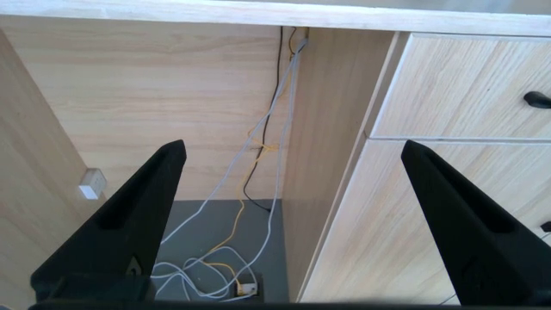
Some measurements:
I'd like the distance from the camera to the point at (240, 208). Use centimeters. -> 130.5 cm.
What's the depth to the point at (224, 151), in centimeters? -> 111.6 cm.
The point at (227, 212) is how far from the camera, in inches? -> 50.8 in.
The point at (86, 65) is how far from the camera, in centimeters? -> 84.6 cm.
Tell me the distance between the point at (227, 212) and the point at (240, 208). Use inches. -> 2.3 in.
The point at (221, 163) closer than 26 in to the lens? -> No.
